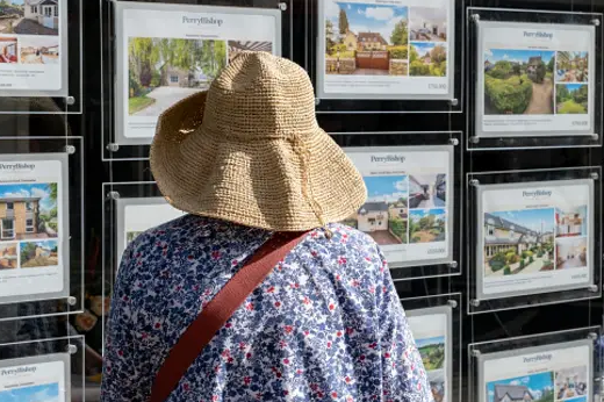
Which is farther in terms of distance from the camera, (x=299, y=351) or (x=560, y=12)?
(x=560, y=12)

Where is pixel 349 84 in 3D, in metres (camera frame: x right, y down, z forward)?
(0.21, -0.53, 4.59)

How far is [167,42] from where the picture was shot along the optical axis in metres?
4.22

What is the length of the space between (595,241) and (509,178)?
68 centimetres

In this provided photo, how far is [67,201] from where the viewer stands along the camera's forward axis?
4.10 m

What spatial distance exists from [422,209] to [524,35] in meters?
1.05

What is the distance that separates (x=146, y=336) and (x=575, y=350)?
353 centimetres

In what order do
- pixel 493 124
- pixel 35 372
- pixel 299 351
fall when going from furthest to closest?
pixel 493 124
pixel 35 372
pixel 299 351

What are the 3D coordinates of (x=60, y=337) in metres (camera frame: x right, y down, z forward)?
(-0.98, 0.56, 4.13)

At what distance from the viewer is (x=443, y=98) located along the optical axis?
4.83 metres

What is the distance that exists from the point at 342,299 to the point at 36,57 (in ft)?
6.91

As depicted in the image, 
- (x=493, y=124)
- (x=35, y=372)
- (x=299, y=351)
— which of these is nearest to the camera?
(x=299, y=351)

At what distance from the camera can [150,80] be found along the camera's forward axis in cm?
420

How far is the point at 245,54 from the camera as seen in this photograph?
2.62 m

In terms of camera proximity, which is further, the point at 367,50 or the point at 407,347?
the point at 367,50

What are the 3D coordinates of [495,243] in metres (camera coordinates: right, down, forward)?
(0.98, 0.21, 5.06)

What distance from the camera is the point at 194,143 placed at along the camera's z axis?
2.59 m

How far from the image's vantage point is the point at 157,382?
94.2 inches

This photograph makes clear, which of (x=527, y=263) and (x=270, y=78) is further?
(x=527, y=263)

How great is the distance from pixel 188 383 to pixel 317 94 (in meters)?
2.40

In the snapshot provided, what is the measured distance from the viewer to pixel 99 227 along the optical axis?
4.17 meters

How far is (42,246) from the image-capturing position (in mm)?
4064

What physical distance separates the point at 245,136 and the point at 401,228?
2.40 metres
